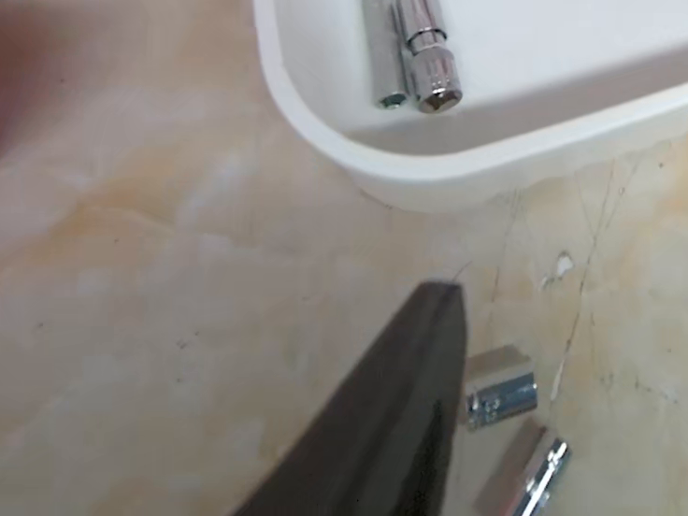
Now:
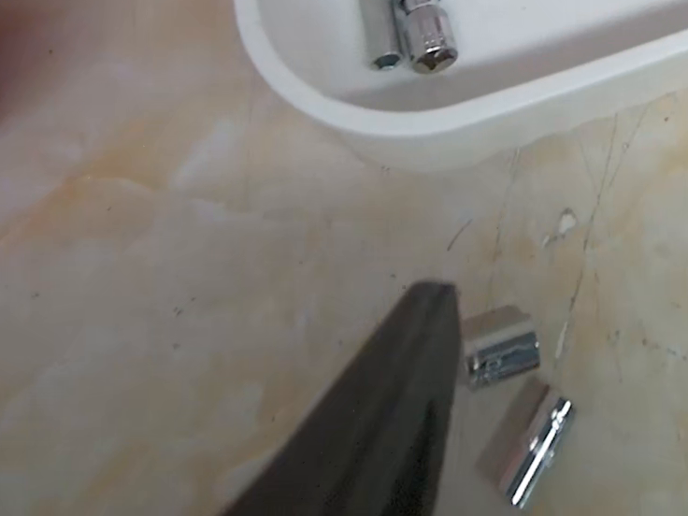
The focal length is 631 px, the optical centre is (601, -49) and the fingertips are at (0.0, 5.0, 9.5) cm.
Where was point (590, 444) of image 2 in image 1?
[584, 486]
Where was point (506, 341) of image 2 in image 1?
[504, 382]
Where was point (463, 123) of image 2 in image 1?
[466, 165]
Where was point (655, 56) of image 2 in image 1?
[656, 108]
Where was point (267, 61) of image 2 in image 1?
[287, 98]
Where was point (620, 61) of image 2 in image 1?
[621, 111]
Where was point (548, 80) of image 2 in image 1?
[552, 126]
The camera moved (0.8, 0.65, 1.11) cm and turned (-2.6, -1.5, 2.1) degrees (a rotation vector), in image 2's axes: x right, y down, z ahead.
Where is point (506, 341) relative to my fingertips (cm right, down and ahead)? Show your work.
Match in image 1: (504, 382)
Lens distortion: small
Corrected for the turn = (504, 382) rotated by (2.6, 1.5, -2.1) degrees = (538, 343)
Shift in x = 538 - 506 = 32 px
Pixels from centre = 538 - 601 = -63 px
Depth = (focal length * move right - pixels from centre * move ahead) / shift = (631 * 0.8 - (-63) * 1.11) / 32 = (504.8 - (-69.93)) / 32 = 574.73 / 32 = 18.0 cm
Right of the camera ~ -2.7 cm
Down from the camera ~ 10.4 cm
From the fingertips = (right, down, depth) - fingertips = (-2.7, 10.4, 18.0) - (0.0, 5.0, 9.5) = (-2.7, 5.4, 8.5) cm
Between the fingers? no
